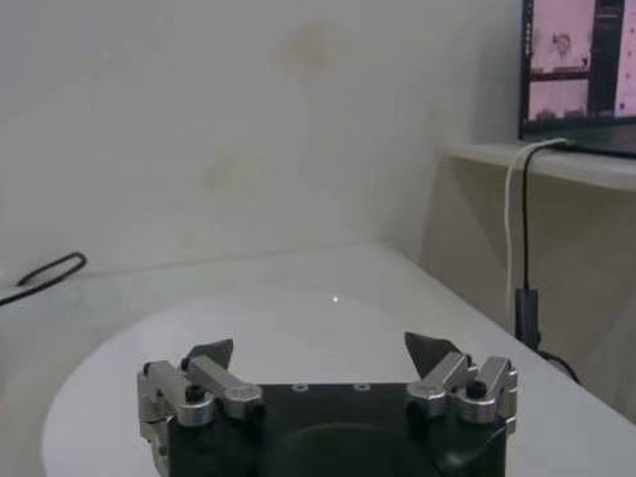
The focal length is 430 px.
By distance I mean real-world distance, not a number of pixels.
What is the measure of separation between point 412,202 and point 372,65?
0.242m

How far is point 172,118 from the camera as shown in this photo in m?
0.626

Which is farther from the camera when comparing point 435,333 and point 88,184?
point 88,184

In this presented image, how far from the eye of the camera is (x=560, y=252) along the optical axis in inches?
34.03

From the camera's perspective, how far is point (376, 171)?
0.734m

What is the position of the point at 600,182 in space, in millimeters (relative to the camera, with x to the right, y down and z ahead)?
(298, -60, 461)

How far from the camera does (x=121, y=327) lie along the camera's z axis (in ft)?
1.634

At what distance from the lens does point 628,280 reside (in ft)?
3.061

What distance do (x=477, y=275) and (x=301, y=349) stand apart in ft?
1.750

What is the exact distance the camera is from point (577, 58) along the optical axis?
0.669 meters

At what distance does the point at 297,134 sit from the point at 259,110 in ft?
0.226

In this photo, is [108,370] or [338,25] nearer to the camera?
[108,370]

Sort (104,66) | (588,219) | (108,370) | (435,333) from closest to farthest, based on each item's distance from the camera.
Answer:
1. (108,370)
2. (435,333)
3. (104,66)
4. (588,219)

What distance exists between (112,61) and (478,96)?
587mm

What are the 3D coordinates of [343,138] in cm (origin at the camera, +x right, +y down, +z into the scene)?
(4.1, -16.4, 70.4)

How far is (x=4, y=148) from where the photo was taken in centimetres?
58.3

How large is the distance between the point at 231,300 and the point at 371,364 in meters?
0.182

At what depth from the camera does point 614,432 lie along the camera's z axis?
316 mm

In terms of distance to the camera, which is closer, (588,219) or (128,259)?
(128,259)

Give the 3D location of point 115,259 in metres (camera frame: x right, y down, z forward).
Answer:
(-0.319, 0.034, 0.658)

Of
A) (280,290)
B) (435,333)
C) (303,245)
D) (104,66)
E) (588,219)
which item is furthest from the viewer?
(588,219)

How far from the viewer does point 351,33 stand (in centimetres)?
66.2

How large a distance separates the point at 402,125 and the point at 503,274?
37.3 cm
